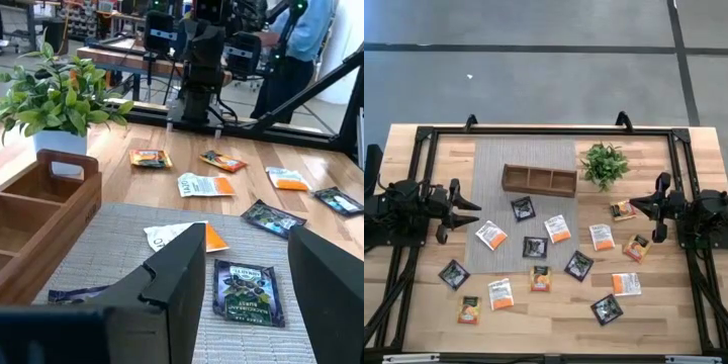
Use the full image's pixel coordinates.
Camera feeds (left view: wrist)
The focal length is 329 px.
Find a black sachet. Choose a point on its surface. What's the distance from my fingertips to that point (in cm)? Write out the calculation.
Where the fingertips would meet: pixel (254, 242), depth ≈ 11.0 cm
Black sachet: pixel (249, 291), depth ≈ 31.8 cm
Forward = object depth - fingertip depth = 31.8 - 11.0 = 20.8 cm
Right of the fingertips ≈ 1.4 cm
Down from the fingertips ≈ 8.4 cm
Distance = sqrt(forward^2 + right^2 + down^2) = sqrt(20.8^2 + 1.4^2 + 8.4^2) = 22.5 cm
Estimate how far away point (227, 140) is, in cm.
73.1
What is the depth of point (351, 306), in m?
0.067
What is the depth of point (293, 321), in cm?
29.6
